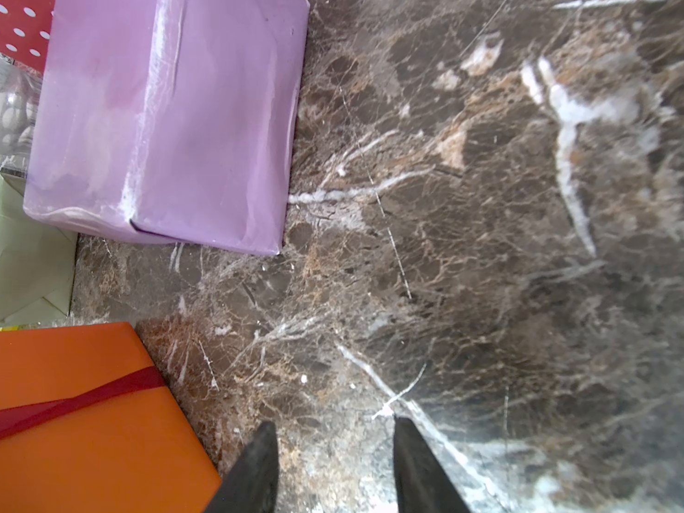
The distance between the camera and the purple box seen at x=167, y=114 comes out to 12 centimetres.
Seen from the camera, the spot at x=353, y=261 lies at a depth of 15 centimetres.
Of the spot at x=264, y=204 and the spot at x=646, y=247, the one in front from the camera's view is the spot at x=646, y=247.
